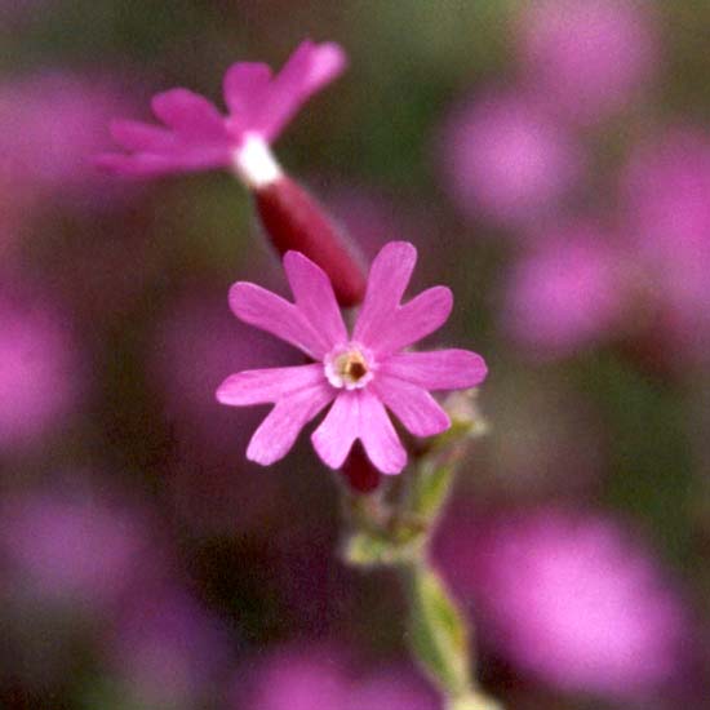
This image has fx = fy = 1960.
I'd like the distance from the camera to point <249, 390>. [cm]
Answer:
14.1 centimetres
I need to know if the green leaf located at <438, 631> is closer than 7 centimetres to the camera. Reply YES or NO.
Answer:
NO
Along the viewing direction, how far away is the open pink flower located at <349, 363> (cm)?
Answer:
14.4 centimetres
